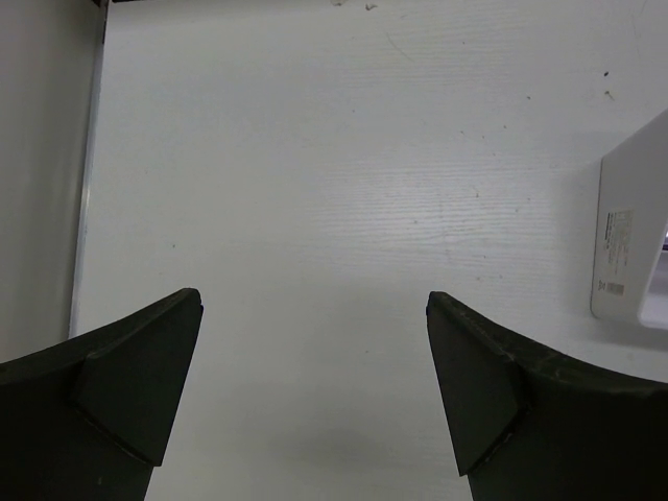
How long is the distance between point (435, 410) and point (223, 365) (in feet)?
0.652

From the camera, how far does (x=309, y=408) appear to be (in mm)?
373

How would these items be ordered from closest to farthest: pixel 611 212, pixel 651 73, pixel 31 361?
pixel 31 361 → pixel 611 212 → pixel 651 73

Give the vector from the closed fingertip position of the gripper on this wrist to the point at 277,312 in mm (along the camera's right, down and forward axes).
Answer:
(-41, 38, 238)

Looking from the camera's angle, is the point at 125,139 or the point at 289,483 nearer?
the point at 289,483

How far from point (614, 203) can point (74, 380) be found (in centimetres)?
36.7

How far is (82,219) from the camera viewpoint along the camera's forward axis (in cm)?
44.7

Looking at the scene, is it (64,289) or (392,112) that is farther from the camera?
(64,289)

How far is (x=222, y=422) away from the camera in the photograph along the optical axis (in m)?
0.387

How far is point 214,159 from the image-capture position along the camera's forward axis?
0.416 m

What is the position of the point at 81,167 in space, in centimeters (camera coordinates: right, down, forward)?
(-27.7, -9.9, 46.1)

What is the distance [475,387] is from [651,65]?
399 mm

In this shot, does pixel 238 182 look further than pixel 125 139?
No

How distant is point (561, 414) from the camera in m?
0.063

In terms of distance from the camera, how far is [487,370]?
9.2 cm

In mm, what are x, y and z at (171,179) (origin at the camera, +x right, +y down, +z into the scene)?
(-160, -78, 423)

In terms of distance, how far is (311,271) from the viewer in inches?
15.16

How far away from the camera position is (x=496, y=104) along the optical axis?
0.370 m

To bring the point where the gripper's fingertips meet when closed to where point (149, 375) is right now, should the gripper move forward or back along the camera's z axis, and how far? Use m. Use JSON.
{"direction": "back", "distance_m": 0.039}

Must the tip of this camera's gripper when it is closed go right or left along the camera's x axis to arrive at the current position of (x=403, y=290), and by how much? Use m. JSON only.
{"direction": "right", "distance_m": 0.075}

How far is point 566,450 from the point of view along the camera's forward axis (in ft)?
0.205

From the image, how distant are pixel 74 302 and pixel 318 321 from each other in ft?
0.891

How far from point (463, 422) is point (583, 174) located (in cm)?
32.5

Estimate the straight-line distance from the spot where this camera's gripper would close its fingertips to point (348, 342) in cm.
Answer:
23.3

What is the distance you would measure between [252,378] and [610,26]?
1.484 feet

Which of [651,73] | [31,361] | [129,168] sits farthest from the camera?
[129,168]

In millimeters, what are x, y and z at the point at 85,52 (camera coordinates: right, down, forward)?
(-282, -236, 474)
